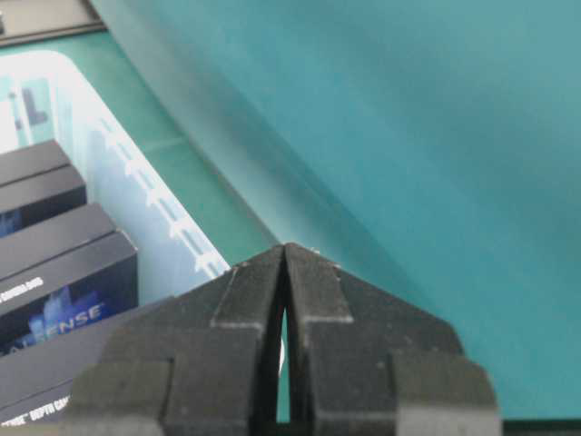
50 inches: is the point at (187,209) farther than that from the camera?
No.
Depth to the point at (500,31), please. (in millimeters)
344 millimeters.
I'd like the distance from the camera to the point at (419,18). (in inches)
15.4 inches.
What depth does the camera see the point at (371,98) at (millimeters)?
447 millimeters.
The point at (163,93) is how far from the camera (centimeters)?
70.9 centimeters.
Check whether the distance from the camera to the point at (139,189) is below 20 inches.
Yes.
